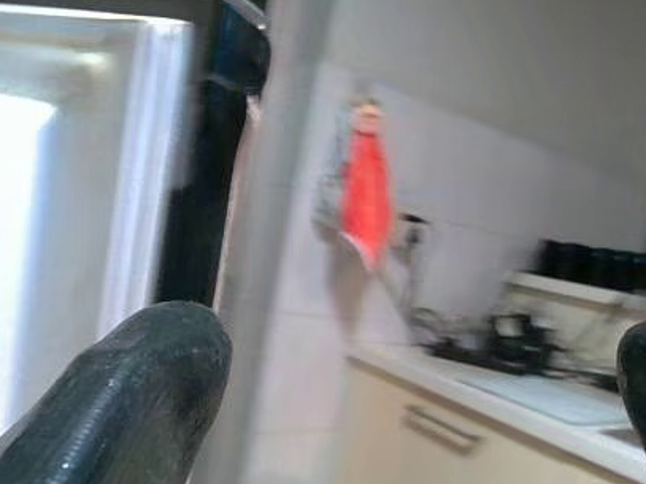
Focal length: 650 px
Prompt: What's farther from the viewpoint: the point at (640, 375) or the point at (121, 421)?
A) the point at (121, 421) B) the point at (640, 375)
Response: B)

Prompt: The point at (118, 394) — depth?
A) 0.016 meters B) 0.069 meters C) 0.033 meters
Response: B)

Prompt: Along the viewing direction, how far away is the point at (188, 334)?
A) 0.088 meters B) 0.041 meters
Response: A)

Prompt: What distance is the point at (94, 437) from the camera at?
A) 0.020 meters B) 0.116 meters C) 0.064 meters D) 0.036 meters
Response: C)

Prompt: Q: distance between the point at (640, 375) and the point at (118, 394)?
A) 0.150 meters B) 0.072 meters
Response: B)

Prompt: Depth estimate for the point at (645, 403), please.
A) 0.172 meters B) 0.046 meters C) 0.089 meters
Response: C)

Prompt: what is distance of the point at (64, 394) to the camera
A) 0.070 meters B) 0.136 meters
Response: A)

